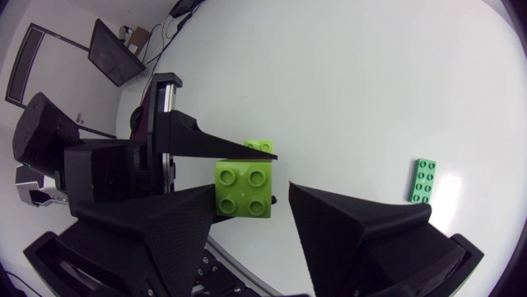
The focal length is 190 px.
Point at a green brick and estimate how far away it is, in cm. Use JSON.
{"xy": [242, 176], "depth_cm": 10.2}
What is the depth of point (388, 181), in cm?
22.1
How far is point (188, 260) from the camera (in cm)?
7.3
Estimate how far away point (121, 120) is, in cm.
96.4
